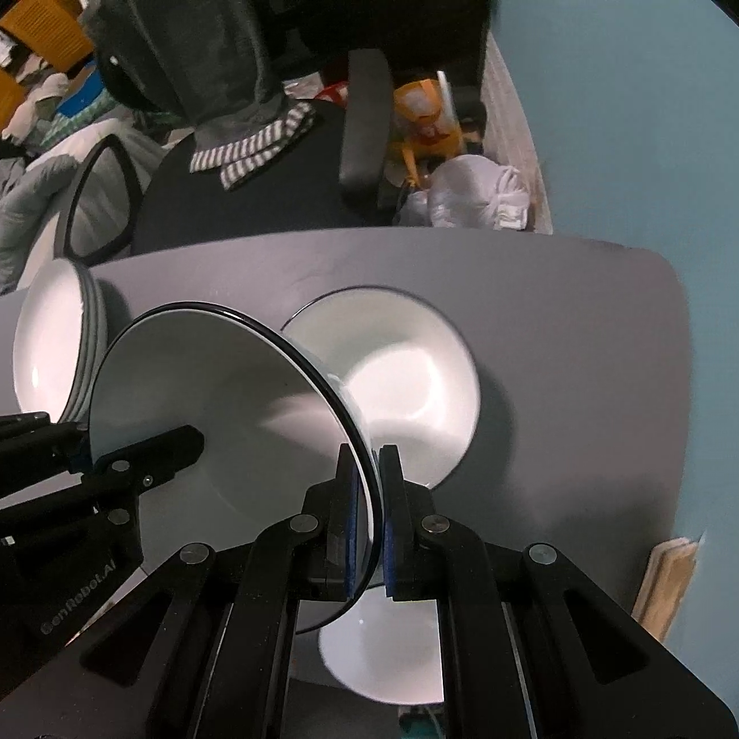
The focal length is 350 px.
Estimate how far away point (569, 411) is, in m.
0.205
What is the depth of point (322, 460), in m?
0.138
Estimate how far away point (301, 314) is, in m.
0.176
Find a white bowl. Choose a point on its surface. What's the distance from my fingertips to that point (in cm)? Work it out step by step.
Where the fingertips would meet: at (368, 465), depth ≈ 12.9 cm
White bowl: at (408, 373), depth ≈ 20.6 cm
Forward = object depth - fingertip depth = 20.6 - 12.9 = 7.7 cm
Right of the fingertips ≈ 2.4 cm
Down from the fingertips ≈ -3.4 cm
Total distance = sqrt(forward^2 + right^2 + down^2) = sqrt(7.7^2 + 2.4^2 + (-3.4)^2) = 8.8 cm
